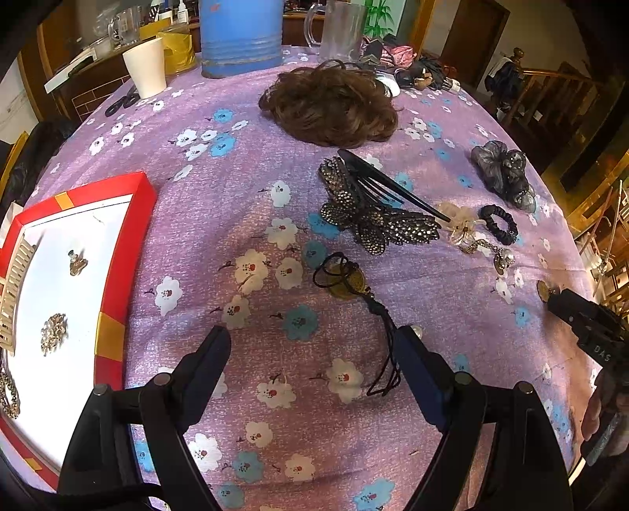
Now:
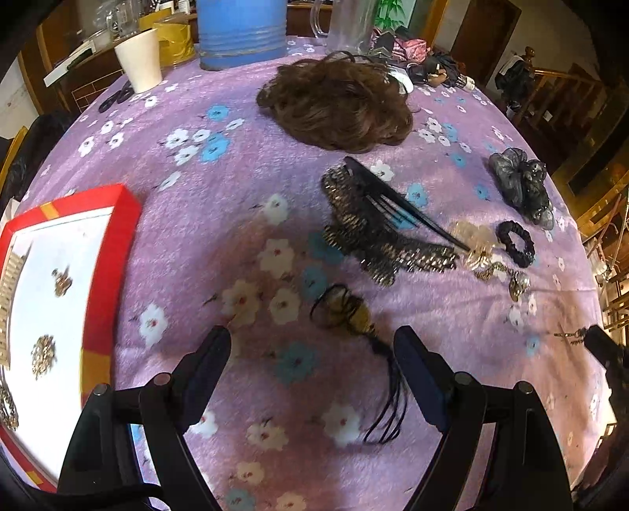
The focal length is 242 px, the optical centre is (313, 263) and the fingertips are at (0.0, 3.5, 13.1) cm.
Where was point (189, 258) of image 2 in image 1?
[203, 236]
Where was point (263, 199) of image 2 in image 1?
[269, 184]
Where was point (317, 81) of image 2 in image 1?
[313, 86]
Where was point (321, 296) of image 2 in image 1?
[322, 264]
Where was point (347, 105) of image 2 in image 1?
[339, 106]
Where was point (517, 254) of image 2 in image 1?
[500, 233]
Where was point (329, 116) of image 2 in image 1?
[323, 117]
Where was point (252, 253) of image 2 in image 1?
[260, 229]
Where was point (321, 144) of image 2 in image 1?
[317, 141]
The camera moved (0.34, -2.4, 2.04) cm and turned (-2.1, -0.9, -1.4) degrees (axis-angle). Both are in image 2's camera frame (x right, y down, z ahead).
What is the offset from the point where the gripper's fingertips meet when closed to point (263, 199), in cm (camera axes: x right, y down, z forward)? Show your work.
Same point in image 1: (269, 184)
Lens distortion: small
Without the rotation = (269, 184) rotated by (2.1, 0.9, 1.4) degrees = (274, 173)
Parallax in y = 173 - 199 = -26 px
Pixels from centre = 173 - 263 = -90 px
Depth = (focal length * move down - pixels from centre * move ahead) / parallax = (242 * (-2.4) - (-90) * 2.04) / (-26) = (-580.8 - (-183.6)) / (-26) = -397.2 / (-26) = 15.3 cm
Right of the camera ~ -3.3 cm
Down from the camera ~ -4.2 cm
Offset = (right, down, depth) - fingertips = (-3.3, -4.2, 15.3) - (0.0, 3.5, 13.1) = (-3.3, -7.7, 2.2) cm
Between the fingers? no
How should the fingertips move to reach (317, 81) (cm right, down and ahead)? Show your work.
Same point in image 1: (313, 86)
Lens distortion: too large to triangulate
Depth ~ 14.7 cm
Right of the camera ~ 0.3 cm
Down from the camera ~ -14.0 cm
Offset = (right, down, depth) - fingertips = (0.3, -14.0, 14.7) - (0.0, 3.5, 13.1) = (0.3, -17.5, 1.6) cm
Between the fingers? no
